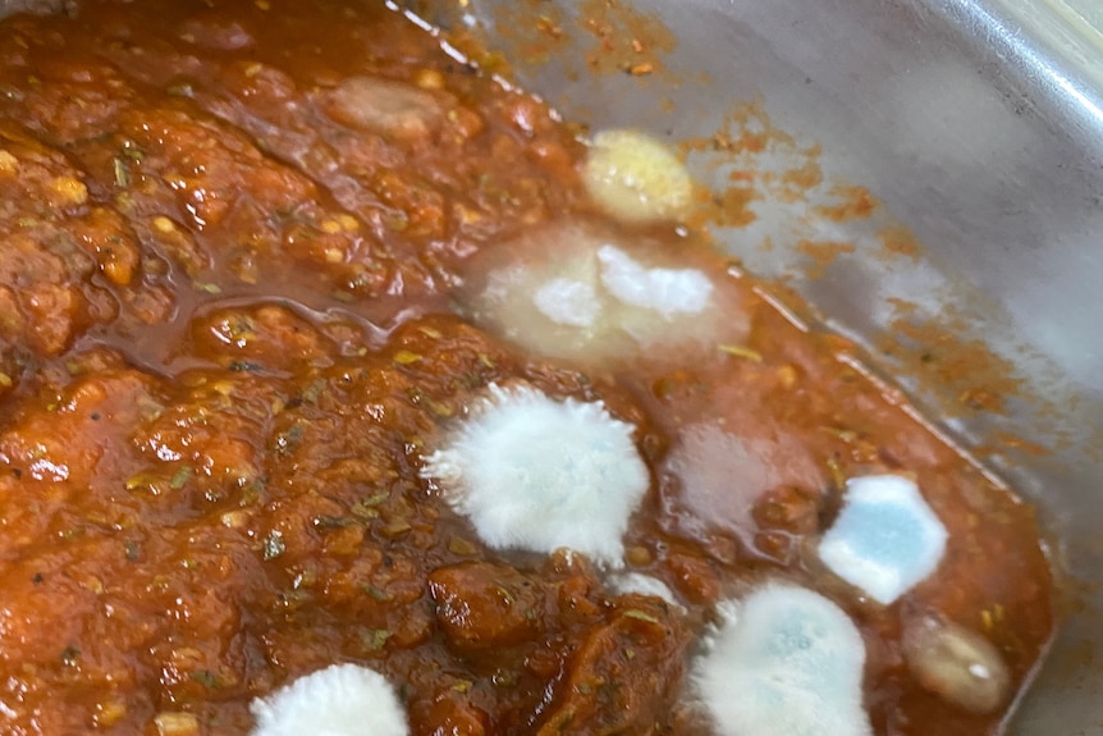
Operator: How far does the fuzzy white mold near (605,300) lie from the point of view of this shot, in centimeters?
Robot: About 16.6cm
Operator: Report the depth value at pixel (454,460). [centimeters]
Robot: About 14.4cm
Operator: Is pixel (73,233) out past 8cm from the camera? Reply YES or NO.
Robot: YES
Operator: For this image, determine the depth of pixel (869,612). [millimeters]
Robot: About 155mm
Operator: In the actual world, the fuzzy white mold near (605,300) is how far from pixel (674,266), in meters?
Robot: About 0.011m
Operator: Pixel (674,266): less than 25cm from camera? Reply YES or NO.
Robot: YES
